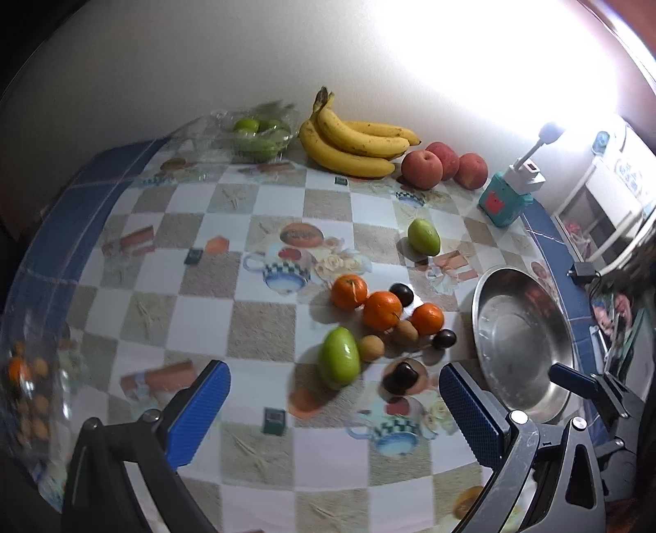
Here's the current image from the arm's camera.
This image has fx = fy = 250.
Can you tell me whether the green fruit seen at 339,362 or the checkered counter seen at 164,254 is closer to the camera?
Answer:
green fruit
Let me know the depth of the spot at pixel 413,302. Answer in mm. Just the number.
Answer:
285
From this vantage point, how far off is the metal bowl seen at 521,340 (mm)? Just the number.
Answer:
285
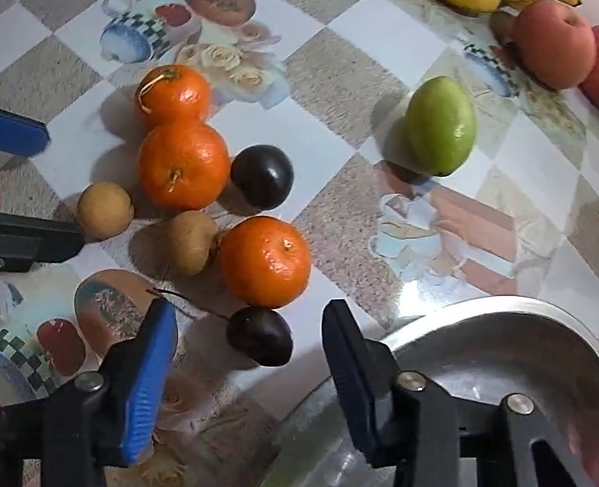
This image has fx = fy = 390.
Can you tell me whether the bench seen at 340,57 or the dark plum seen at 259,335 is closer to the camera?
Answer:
dark plum
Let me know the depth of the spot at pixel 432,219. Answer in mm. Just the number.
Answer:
192
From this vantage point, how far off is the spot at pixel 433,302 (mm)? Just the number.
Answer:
180
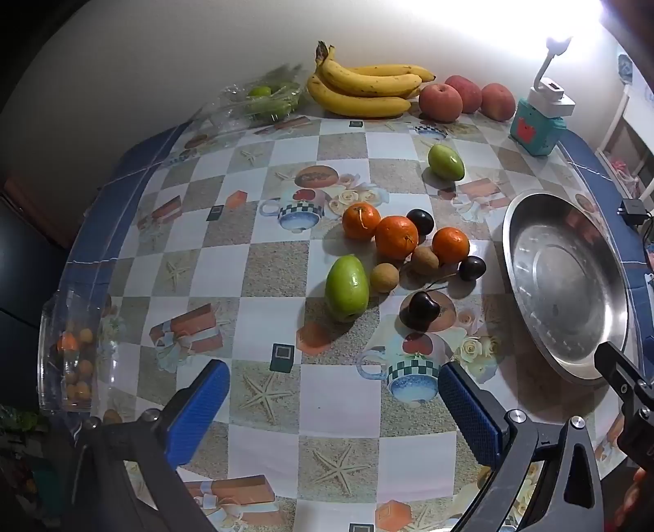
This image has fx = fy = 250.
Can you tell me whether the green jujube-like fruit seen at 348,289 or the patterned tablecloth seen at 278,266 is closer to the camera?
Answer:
green jujube-like fruit
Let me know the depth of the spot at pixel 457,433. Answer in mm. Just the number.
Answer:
169
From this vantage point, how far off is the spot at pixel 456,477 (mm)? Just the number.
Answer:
150
